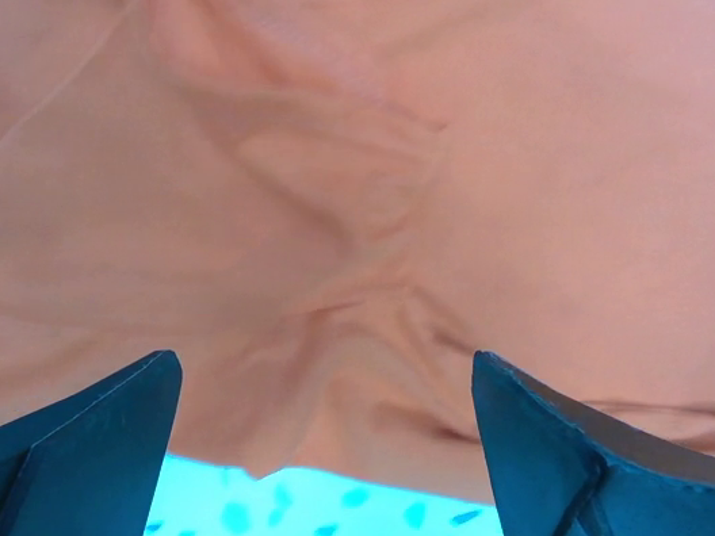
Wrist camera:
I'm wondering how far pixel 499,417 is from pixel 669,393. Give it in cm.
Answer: 20.9 cm.
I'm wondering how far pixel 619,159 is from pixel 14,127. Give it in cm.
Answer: 26.8 cm.
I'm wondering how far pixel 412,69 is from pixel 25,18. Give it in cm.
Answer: 15.8 cm.
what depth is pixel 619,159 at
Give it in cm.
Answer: 25.0 cm.
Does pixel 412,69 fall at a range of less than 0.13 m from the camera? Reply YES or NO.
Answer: NO.
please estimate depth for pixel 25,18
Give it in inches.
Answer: 8.1 in.
